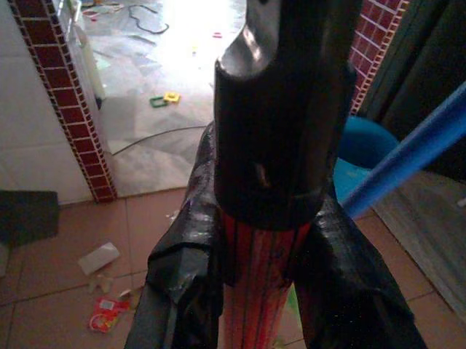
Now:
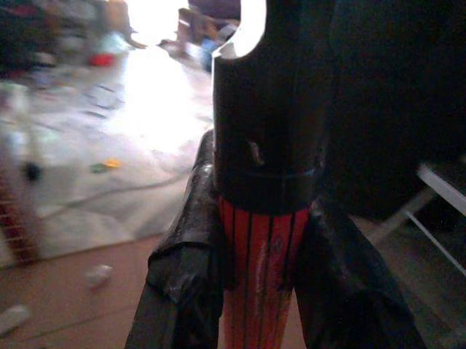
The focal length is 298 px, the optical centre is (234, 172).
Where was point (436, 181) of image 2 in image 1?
out of view
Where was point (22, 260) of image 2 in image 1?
[102, 198]
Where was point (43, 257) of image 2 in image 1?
[121, 195]
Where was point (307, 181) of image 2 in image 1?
on the gripper
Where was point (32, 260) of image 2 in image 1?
[111, 198]
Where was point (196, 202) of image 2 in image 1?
on the gripper
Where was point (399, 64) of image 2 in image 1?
out of view
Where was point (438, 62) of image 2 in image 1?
out of view
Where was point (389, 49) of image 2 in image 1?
out of view
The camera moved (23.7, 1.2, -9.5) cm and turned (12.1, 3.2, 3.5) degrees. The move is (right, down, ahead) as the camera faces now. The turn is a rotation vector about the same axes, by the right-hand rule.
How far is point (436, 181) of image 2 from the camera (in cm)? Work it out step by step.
In image 1: out of view, so can't triangulate
Estimated depth ≈ 87.7 cm
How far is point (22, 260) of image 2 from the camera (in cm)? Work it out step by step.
In image 1: (102, 198)
Lens distortion: small
Corrected for the turn = (102, 198) rotated by (-12.1, -3.2, -3.5) degrees = (79, 275)
Shift in x = 79 - 22 = 57 px
Pixels from centre = 79 - 234 = -155 px
Depth = (focal length * move right - pixels from centre * move ahead) / shift = (298 * 23.7 - (-155) * (-9.5)) / 57 = (7062.6 - 1472.5) / 57 = 5590.1 / 57 = 98.1 cm
